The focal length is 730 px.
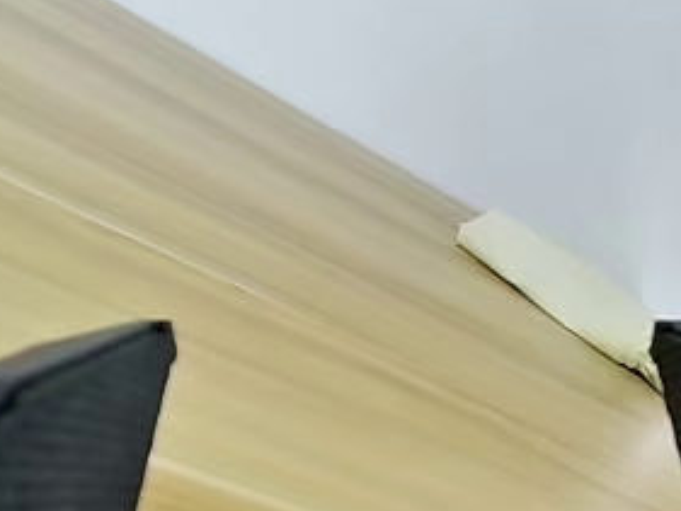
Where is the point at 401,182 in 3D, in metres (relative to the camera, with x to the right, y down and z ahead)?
(0.053, -0.063, 0.639)

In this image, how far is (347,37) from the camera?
23.40 inches

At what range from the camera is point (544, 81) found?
0.64 meters

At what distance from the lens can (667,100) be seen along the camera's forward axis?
673 millimetres

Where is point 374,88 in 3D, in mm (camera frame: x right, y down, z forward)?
(28, -138, 615)

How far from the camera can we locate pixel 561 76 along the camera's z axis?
640 mm

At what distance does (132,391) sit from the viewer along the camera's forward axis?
0.288ft

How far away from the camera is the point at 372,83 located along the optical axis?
24.13 inches

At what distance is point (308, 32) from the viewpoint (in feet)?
1.93

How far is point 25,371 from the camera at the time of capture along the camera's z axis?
6.9 centimetres

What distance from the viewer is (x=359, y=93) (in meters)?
0.61
